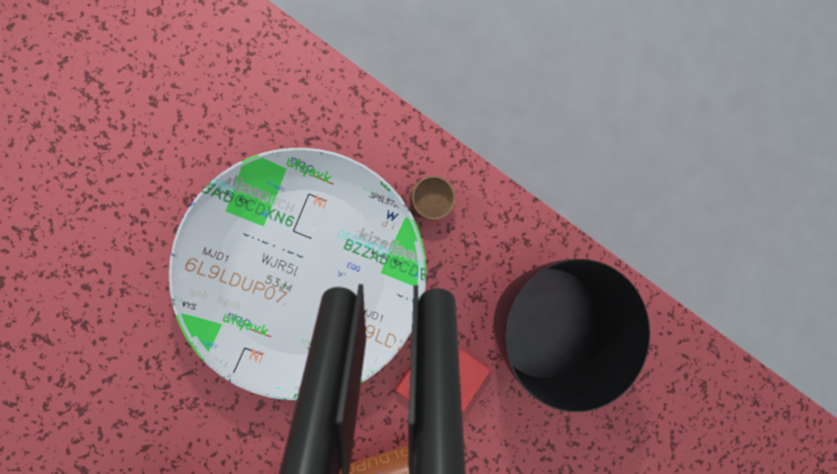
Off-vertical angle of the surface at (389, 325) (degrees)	58°
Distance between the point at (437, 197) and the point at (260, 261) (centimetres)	16.2 cm
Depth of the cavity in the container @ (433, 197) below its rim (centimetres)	1.2 cm
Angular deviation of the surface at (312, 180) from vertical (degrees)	63°
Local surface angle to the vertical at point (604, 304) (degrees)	12°
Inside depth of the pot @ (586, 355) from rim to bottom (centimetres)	6.8 cm
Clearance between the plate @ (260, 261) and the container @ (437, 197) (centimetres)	1.2 cm
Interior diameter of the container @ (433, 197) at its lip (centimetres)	3.4 cm
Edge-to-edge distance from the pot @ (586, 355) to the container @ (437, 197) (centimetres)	8.1 cm
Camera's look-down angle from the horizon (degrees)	81°
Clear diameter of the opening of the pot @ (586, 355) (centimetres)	12.0 cm
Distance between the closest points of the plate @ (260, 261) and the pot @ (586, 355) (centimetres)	6.5 cm
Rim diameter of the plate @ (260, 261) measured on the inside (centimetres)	20.0 cm
